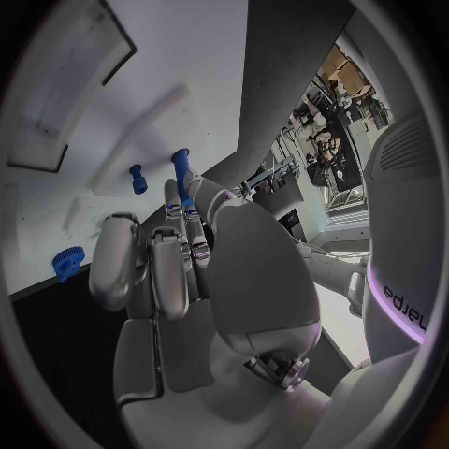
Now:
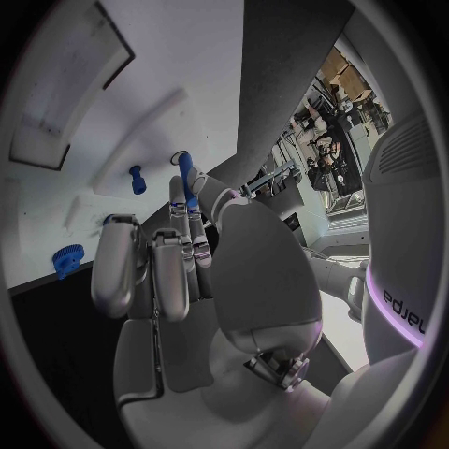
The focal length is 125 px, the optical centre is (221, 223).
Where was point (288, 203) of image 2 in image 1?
[288, 199]
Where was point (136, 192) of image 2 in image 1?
[136, 192]
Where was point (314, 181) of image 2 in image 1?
[314, 177]
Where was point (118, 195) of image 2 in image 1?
[118, 195]
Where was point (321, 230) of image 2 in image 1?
[320, 226]
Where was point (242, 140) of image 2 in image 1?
[243, 137]
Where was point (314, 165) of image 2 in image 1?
[313, 160]
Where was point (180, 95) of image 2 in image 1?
[181, 92]
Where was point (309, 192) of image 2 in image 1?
[308, 187]
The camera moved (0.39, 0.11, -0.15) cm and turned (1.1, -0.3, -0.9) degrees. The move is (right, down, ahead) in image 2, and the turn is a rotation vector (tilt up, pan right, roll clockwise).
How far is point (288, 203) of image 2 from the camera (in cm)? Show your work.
Same point in image 1: (288, 199)
Lens distortion: too large to triangulate
Depth by eye: about 130.2 cm
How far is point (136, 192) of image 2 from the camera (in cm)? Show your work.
Same point in image 1: (136, 192)
Lens distortion: too large to triangulate
Depth by eye: about 9.8 cm
